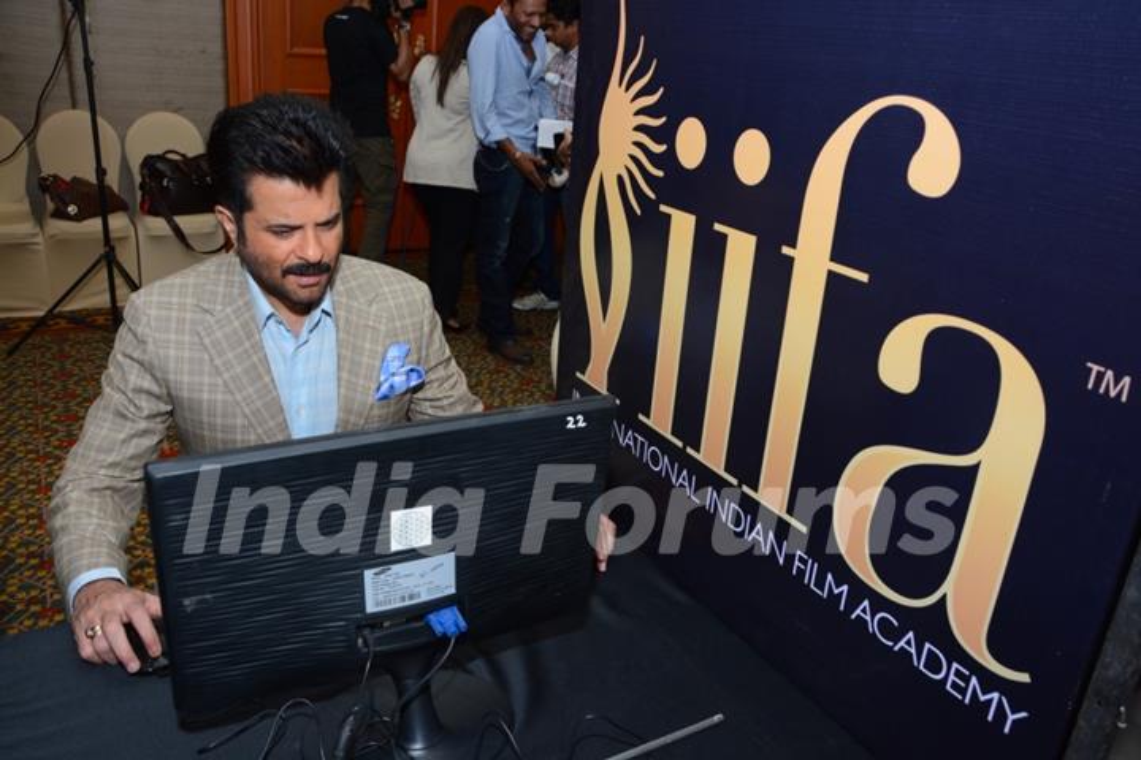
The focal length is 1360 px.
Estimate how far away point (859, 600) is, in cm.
157.8
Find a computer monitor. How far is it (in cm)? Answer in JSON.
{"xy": [368, 545], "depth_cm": 132.6}
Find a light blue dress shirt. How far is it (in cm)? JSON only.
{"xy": [292, 383], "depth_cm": 179.3}
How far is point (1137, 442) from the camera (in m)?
1.285
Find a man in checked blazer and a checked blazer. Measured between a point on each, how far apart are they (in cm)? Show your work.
Man in checked blazer: at (243, 352), depth ≈ 172.4 cm
Checked blazer: at (228, 390), depth ≈ 171.7 cm
Offset in the image plane ≈ 5.1 cm
Depth offset = 172.4 - 171.7 = 0.7 cm
Distance = √(offset in the image plane² + depth offset²) = √(5.1² + 0.7²) = 5.1 cm
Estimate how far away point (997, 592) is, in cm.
142.2
